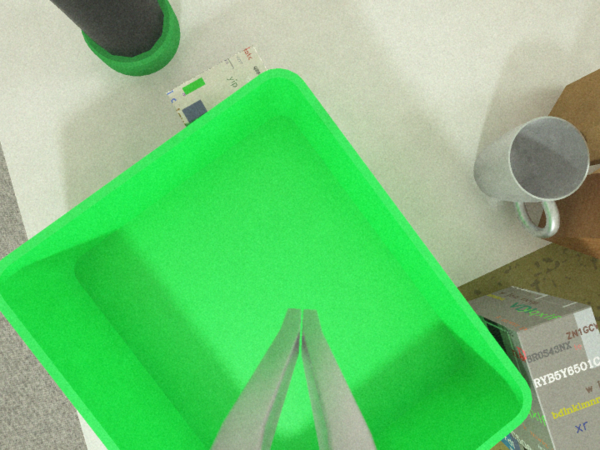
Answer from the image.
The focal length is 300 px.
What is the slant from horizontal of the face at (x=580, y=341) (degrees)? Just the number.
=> 0
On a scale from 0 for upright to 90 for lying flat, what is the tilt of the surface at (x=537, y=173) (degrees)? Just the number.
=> 12
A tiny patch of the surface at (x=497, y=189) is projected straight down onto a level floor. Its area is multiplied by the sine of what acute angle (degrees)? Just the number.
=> 7
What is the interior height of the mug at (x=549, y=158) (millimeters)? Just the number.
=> 57
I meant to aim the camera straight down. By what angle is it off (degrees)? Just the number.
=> 3
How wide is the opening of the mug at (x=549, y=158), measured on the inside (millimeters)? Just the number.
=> 72
